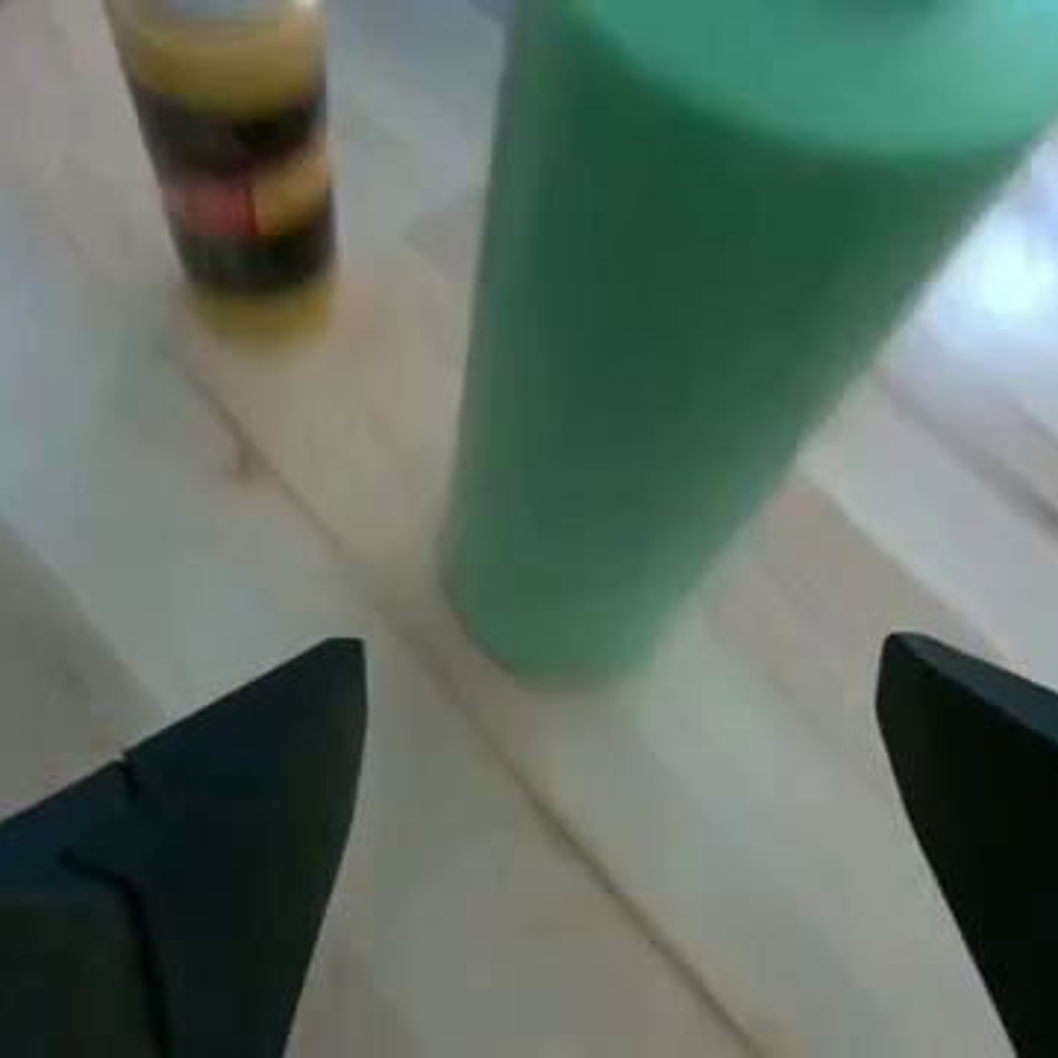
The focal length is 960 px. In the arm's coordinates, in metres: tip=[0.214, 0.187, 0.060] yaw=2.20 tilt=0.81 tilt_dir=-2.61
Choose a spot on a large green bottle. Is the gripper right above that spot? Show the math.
Large green bottle: at (759, 148)
Where the gripper would land: (573, 795)
Error right in the picture: about -0.002 m
Error up in the picture: about 0.025 m
Picture right, in the arm's axes = (cos(yaw), sin(yaw)) = (cos(2.20), sin(2.20)) = (-0.589, 0.808)
Picture up, in the arm's axes = (-sin(yaw), cos(yaw)) = (-0.808, -0.589)
Move = error right * picture right + error up * picture up = -0.002 * (-0.589, 0.808) + 0.025 * (-0.808, -0.589) = (-0.019, -0.016) m
Target = tip + move = (0.214, 0.187) + (-0.019, -0.016) = (0.195, 0.171) m
Length of the move = sqrt((-0.019)^2 + (-0.016)^2) = 0.025 m
Lined up (within 0.02 m)? 0.025 >= 0.02, so no
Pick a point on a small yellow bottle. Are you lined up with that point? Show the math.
Small yellow bottle: at (224, 57)
Where the gripper would land: (573, 795)
Error right in the picture: about -0.063 m
Error up in the picture: about 0.098 m
Picture right, in the arm's axes = (cos(yaw), sin(yaw)) = (cos(2.20), sin(2.20)) = (-0.589, 0.808)
Picture up, in the arm's axes = (-sin(yaw), cos(yaw)) = (-0.808, -0.589)
Move = error right * picture right + error up * picture up = -0.063 * (-0.589, 0.808) + 0.098 * (-0.808, -0.589) = (-0.042, -0.109) m
Target = tip + move = (0.214, 0.187) + (-0.042, -0.109) = (0.172, 0.078) m
Length of the move = sqrt((-0.042)^2 + (-0.109)^2) = 0.117 m
Lined up (within 0.02 m)? 0.117 >= 0.02, so no
